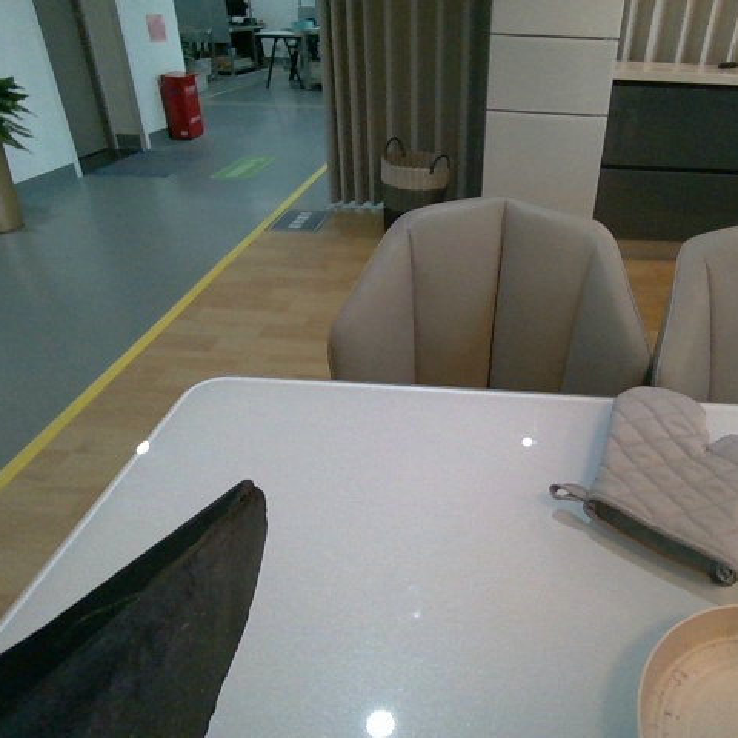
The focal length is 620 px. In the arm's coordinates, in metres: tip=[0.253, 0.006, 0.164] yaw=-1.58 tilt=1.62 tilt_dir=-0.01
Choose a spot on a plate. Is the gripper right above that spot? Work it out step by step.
Plate: at (731, 664)
Spot straight below the gripper: below the picture
Offset right in the picture ≈ 0.200 m
Offset up in the picture ≈ 0.217 m
Picture right, in the arm's axes = (cos(yaw), sin(yaw)) = (cos(-1.58), sin(-1.58)) = (-0.009, -1.000)
Picture up, in the arm's axes = (-sin(yaw), cos(yaw)) = (1.000, -0.009)
Move = offset right × picture right + offset up × picture up = 0.200 × (-0.009, -1.000) + 0.217 × (1.000, -0.009) = (0.215, -0.202) m
Goal = tip + move = (0.253, 0.006) + (0.215, -0.202) = (0.468, -0.196) m
Length of the move = √(0.215² + (-0.202)²) = 0.295 m
Lined up (within 0.02 m)? 0.295 ≥ 0.02, so no
